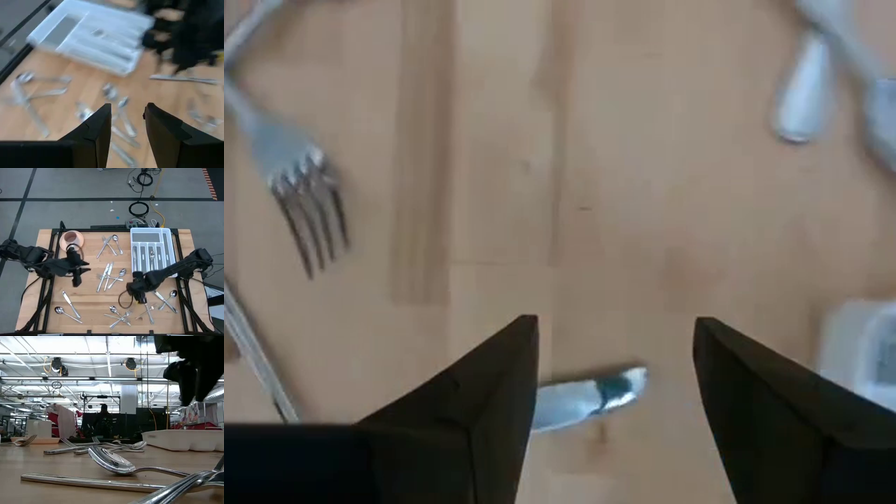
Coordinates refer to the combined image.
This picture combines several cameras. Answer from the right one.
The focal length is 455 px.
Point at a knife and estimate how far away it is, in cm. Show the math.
Pixel: (588, 396)
Edge pixels: (584, 377), (593, 418)
Size in the image = √((593 − 584)² + (418 − 377)²) = 42 px
Physical size ≈ 1.9 cm
Distance from the camera = focal length × physical size / size in the image = 455 × 1.9 / 42 = 20.6 cm
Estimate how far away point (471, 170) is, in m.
0.194
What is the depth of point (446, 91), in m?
0.190
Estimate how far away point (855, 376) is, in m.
0.165
